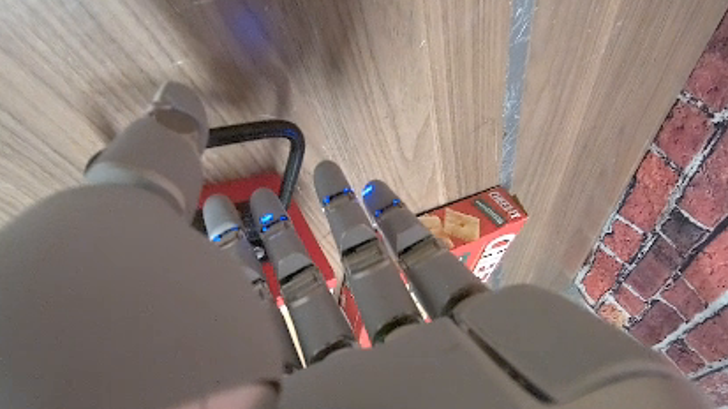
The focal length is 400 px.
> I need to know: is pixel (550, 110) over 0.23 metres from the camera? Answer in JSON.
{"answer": true}
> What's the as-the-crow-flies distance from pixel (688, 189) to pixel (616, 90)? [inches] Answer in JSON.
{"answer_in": 11.1}
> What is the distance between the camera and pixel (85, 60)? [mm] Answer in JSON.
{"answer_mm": 174}
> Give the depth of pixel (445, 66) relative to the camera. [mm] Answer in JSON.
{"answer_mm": 293}
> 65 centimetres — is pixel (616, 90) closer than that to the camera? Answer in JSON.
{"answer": true}
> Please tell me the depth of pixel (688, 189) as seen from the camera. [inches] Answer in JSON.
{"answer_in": 24.6}
